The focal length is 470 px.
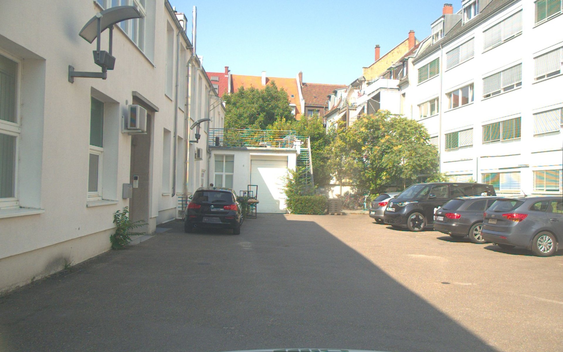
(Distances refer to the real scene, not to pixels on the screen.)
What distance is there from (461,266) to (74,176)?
7693mm

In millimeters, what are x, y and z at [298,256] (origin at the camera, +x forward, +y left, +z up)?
(10535, -288, -1770)

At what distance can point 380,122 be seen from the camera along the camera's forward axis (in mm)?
37989

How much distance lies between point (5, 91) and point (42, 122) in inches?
27.0

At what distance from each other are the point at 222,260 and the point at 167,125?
971 cm

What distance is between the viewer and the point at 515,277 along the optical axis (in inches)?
341

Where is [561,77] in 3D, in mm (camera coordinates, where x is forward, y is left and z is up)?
(24813, -14404, 4773)

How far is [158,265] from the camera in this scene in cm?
873

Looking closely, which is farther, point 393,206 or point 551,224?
point 393,206

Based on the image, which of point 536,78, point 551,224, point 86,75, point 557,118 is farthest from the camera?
point 536,78

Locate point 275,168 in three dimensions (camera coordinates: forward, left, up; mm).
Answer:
(31470, 682, 321)

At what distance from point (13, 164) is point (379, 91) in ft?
136

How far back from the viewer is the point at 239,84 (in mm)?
77563

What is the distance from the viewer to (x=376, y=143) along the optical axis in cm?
3780

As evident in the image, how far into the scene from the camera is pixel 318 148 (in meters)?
42.2

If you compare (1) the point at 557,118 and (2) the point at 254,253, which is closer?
(2) the point at 254,253

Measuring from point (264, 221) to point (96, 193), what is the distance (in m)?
11.1

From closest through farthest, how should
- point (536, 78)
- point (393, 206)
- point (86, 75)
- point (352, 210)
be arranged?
1. point (86, 75)
2. point (393, 206)
3. point (536, 78)
4. point (352, 210)

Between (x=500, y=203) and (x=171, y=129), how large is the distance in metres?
12.3

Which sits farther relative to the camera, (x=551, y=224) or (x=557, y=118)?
(x=557, y=118)

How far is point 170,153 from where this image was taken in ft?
62.4

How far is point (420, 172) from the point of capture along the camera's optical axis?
3954cm

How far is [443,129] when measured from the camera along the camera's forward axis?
37452 millimetres
